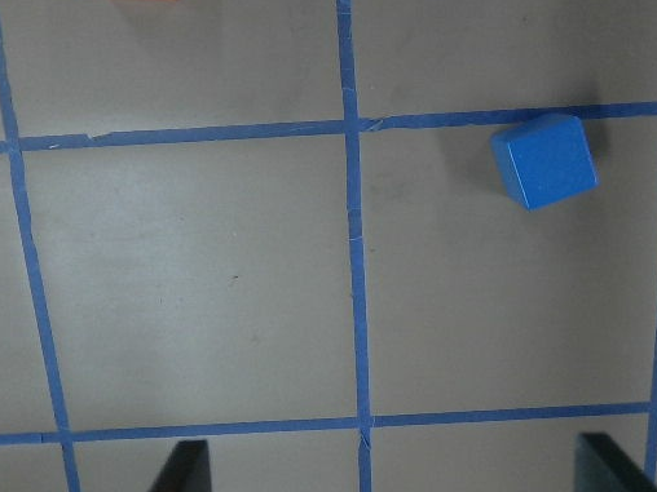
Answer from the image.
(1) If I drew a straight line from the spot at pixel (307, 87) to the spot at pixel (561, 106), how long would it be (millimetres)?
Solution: 181 millimeters or so.
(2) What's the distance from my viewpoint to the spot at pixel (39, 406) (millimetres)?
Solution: Estimated at 486 millimeters.
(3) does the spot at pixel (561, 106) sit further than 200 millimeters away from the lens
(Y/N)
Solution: Y
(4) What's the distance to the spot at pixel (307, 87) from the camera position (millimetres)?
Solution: The camera is 420 millimeters from the spot at pixel (307, 87).
